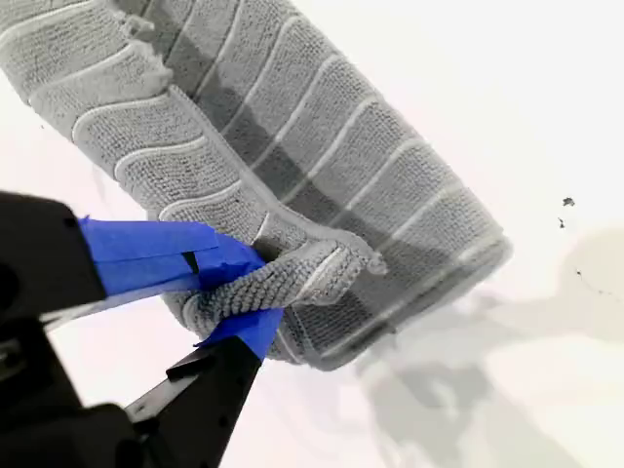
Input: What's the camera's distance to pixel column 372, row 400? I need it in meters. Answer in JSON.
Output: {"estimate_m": 0.203}
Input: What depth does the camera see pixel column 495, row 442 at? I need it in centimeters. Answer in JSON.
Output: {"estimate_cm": 18.3}
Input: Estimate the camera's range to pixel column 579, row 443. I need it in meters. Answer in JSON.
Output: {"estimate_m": 0.170}
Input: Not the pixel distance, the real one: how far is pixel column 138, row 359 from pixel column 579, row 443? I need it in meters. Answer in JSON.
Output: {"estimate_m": 0.240}
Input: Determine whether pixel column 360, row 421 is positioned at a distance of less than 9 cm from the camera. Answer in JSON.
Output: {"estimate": false}
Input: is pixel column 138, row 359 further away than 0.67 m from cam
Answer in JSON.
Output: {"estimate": false}
